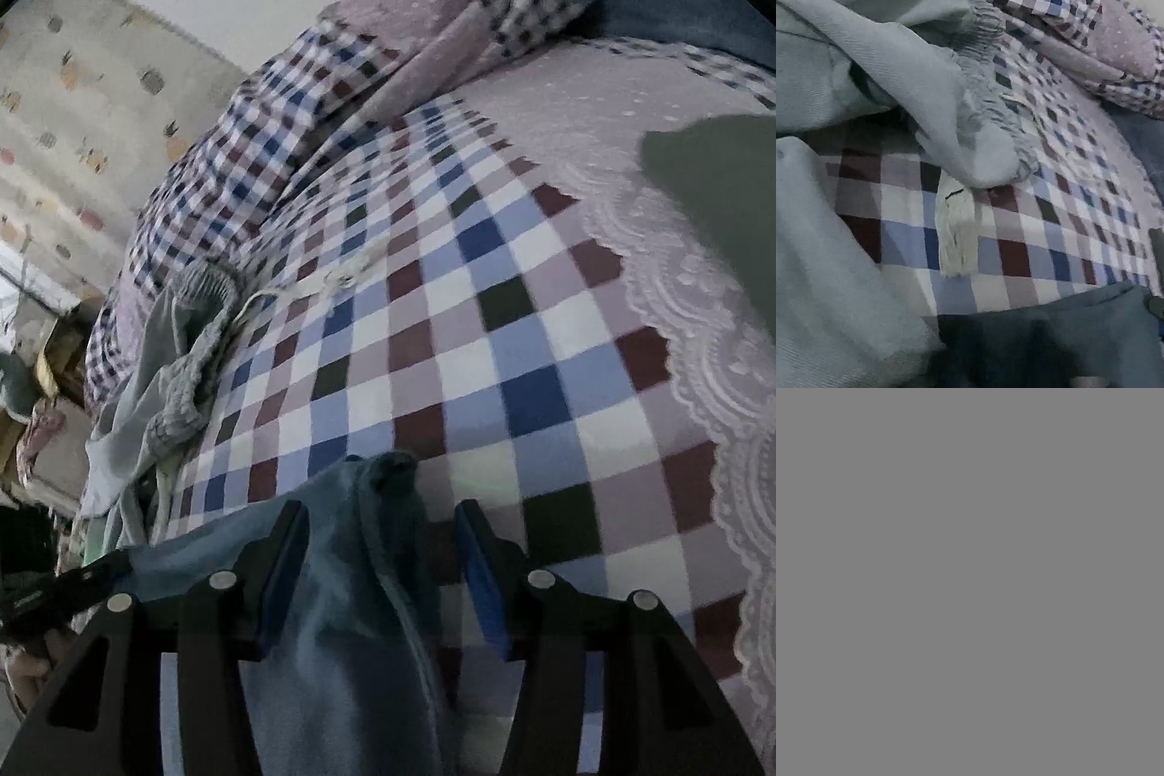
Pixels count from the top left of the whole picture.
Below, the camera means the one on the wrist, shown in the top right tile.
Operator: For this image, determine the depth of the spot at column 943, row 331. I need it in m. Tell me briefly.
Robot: The depth is 0.122 metres.
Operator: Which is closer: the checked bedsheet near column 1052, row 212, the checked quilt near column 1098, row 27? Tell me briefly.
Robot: It looks like the checked bedsheet is nearer.
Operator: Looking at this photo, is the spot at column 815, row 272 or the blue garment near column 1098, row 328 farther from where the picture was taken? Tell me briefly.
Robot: the blue garment near column 1098, row 328
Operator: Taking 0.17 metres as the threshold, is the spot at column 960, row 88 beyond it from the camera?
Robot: no
